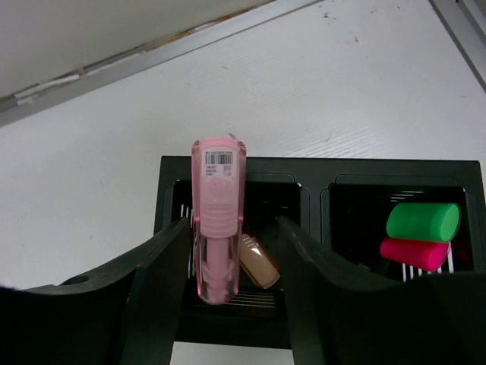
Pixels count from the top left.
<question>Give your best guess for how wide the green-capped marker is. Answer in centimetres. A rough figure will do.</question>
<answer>2 cm</answer>
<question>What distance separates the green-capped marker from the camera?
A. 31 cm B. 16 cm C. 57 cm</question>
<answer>B.</answer>
